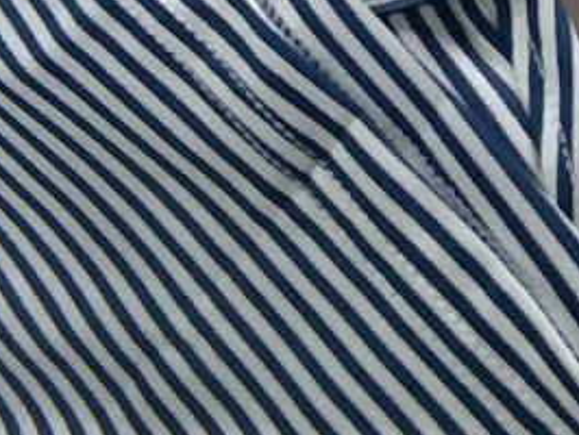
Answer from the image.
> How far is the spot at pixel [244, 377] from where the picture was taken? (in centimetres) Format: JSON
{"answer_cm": 20.8}
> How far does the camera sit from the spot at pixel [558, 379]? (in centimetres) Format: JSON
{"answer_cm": 17.9}
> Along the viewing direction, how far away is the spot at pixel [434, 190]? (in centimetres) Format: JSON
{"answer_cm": 19.2}
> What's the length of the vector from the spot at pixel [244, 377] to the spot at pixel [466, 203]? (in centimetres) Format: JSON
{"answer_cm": 5.8}
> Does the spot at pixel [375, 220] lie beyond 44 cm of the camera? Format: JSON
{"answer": false}
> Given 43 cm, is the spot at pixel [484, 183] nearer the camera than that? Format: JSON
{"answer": true}
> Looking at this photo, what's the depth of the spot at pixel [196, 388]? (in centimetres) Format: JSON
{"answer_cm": 21.2}
